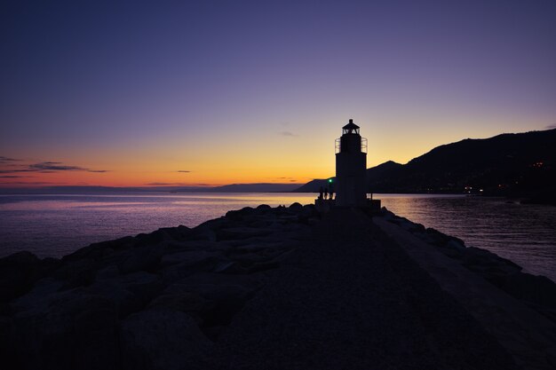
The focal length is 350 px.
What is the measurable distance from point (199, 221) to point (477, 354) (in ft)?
130

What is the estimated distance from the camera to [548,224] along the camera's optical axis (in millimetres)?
34281

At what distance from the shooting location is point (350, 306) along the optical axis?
487cm

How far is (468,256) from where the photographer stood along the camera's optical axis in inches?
466

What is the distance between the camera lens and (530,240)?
24.3 m

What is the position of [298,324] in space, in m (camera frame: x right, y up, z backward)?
(0.26, -1.72, -4.29)

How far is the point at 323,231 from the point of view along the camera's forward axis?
1270 cm

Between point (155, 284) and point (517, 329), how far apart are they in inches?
222

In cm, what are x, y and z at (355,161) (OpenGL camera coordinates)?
(529, 163, -2362)

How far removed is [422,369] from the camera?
323cm

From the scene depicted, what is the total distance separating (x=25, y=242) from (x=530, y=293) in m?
27.4

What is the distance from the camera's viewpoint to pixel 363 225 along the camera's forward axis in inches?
551

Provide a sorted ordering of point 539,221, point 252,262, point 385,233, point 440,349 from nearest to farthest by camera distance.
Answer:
point 440,349, point 252,262, point 385,233, point 539,221

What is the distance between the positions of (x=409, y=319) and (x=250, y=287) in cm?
310

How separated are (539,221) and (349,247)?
128 feet

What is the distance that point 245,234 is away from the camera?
1374cm

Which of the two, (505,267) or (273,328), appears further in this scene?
(505,267)

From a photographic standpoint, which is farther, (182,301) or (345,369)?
(182,301)

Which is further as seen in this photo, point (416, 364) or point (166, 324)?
point (166, 324)

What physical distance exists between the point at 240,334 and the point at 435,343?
225cm

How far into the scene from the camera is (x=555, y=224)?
115 feet

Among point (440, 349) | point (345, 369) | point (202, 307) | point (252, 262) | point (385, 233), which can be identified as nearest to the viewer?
point (345, 369)

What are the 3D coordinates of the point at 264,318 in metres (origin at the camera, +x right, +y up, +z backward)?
(-0.18, -1.75, -4.52)
